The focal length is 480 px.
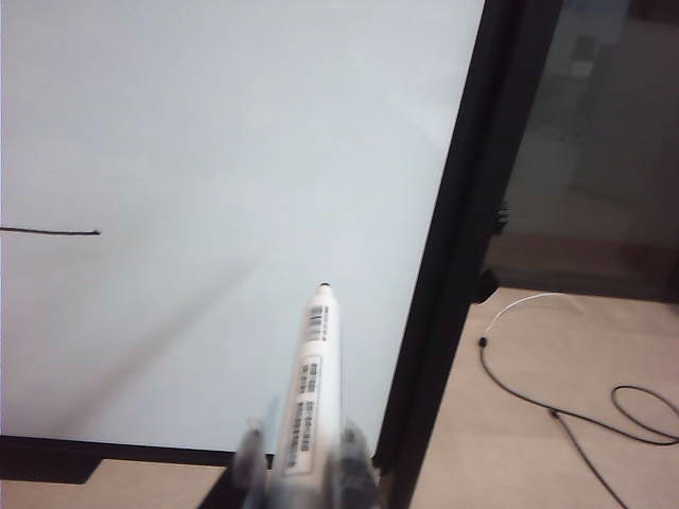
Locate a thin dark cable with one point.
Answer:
[630, 417]

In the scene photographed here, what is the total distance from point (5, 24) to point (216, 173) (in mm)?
134

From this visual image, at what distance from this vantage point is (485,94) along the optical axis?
0.27 m

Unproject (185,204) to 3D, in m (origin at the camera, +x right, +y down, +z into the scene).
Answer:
(-0.101, -0.031, 0.305)

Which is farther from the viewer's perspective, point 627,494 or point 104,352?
point 627,494

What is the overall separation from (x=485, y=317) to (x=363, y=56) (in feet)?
6.09

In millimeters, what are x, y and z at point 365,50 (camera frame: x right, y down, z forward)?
(11, -113, 270)

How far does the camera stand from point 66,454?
0.38 meters

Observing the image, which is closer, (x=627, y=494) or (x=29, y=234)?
(x=29, y=234)

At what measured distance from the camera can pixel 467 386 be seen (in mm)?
1568

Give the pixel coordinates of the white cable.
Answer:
[516,303]

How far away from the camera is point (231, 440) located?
389 millimetres

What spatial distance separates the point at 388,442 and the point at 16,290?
0.29 metres

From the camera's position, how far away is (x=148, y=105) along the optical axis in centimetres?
28.0

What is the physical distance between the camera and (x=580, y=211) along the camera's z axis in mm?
2049

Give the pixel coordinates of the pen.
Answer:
(310, 383)

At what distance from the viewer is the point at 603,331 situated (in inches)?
79.52

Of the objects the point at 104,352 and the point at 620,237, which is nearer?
the point at 104,352

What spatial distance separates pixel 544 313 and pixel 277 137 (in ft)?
6.68

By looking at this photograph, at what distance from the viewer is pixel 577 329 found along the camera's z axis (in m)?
2.01
